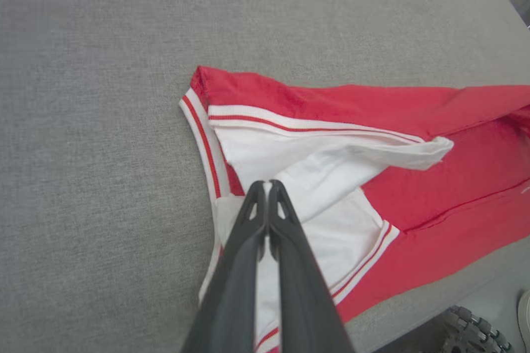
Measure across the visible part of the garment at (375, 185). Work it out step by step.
True size ≈ 19.6 cm
Endpoints: (372, 305), (379, 87)
Size in pixels = sqrt((379 - 372)^2 + (305 - 87)^2) = 218 px
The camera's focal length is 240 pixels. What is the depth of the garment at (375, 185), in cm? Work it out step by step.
Depth = focal length * true size / size in pixels = 240 * 19.6 / 218 = 21.6 cm
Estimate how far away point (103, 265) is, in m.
0.149
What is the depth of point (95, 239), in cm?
15.0
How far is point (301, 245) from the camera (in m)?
0.073
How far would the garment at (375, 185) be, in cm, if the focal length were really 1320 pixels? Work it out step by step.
Depth = focal length * true size / size in pixels = 1320 * 19.6 / 218 = 118.7 cm
